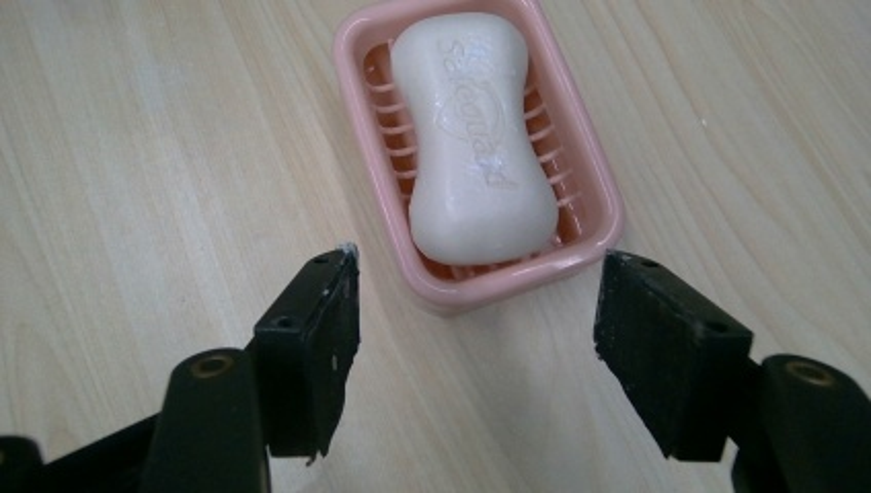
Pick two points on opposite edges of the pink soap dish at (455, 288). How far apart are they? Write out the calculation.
Physical size ≈ 8.3 cm
Edges: (371, 174), (581, 104)
Size in the image = √((581 − 371)² + (174 − 104)²) = 221 px
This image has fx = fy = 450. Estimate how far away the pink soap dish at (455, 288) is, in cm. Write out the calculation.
Distance from the camera = focal length × physical size / size in the image = 450 × 8.3 / 221 = 16.9 cm
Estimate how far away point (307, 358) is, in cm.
6.8
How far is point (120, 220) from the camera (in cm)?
18.7
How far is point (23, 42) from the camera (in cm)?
20.1
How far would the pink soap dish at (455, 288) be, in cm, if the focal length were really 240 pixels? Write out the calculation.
Distance from the camera = focal length × physical size / size in the image = 240 × 8.3 / 221 = 9.0 cm
